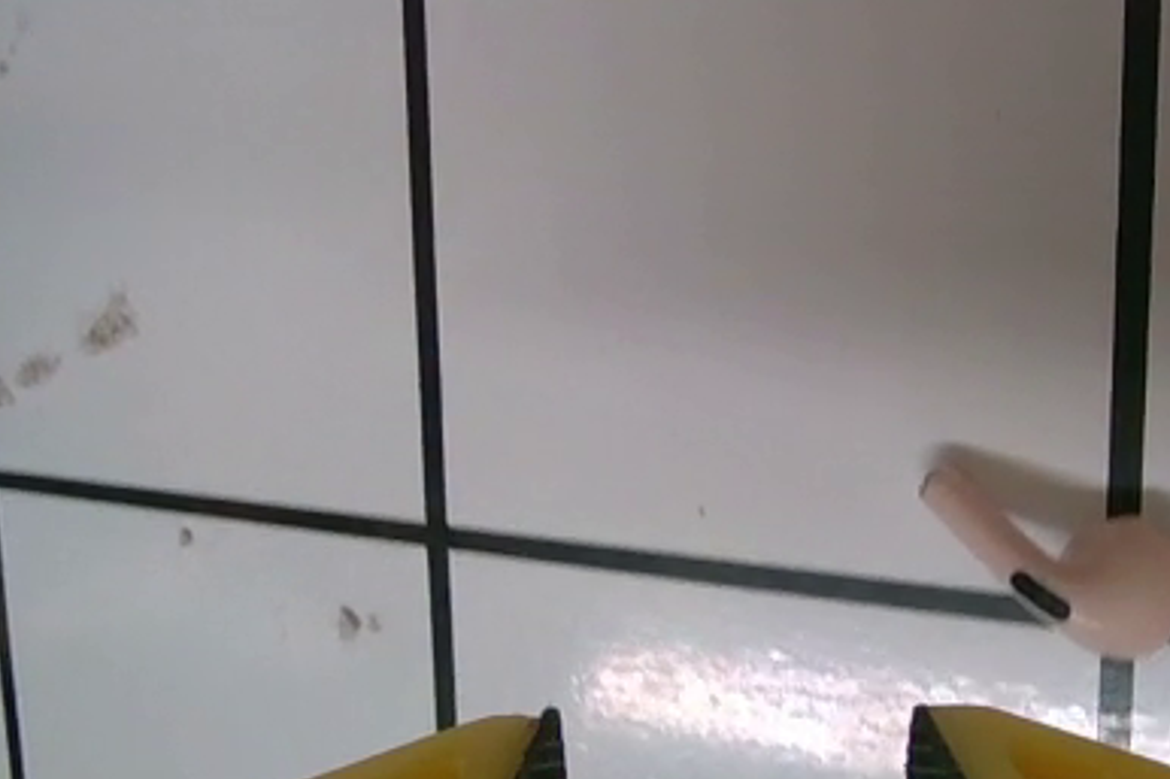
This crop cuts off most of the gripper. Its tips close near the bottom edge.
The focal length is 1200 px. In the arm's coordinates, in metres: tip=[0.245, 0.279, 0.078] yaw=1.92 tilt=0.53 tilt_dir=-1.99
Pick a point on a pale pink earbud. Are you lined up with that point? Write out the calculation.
Pale pink earbud: pixel (1116, 589)
Going straight down, the gripper lands at: (932, 541)
Offset right in the picture ≈ 0.023 m
Offset up in the picture ≈ -0.004 m
Picture right, in the arm's axes = (cos(yaw), sin(yaw)) = (cos(1.92), sin(1.92)) = (-0.342, 0.940)
Picture up, in the arm's axes = (-sin(yaw), cos(yaw)) = (-0.940, -0.342)
Move = offset right * picture right + offset up * picture up = 0.023 * (-0.342, 0.940) + (-0.004) * (-0.940, -0.342) = (-0.004, 0.023) m
Target = tip + move = (0.245, 0.279) + (-0.004, 0.023) = (0.241, 0.302) m
Distance to move = sqrt((-0.004)^2 + 0.023^2) = 0.023 m
Lined up (within 0.02 m)? 0.023 >= 0.02, so no
